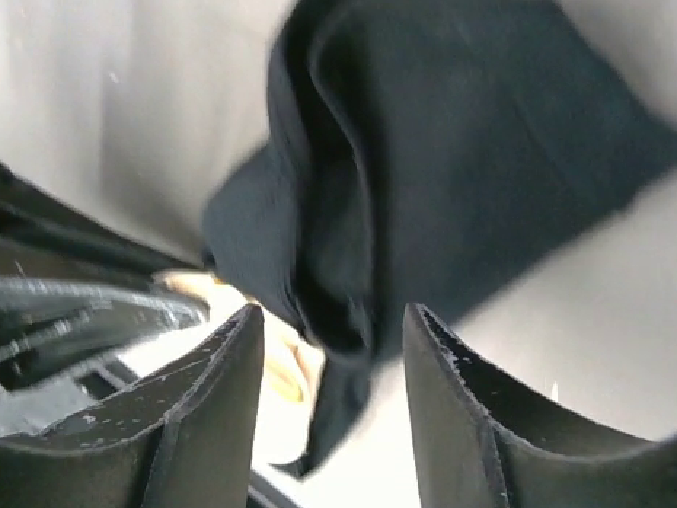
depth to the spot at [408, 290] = 169 mm
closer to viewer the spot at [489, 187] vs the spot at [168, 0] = The spot at [489, 187]
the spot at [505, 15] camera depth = 137 mm
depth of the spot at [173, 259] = 218 mm
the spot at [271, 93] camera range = 160 mm
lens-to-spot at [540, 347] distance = 171 mm
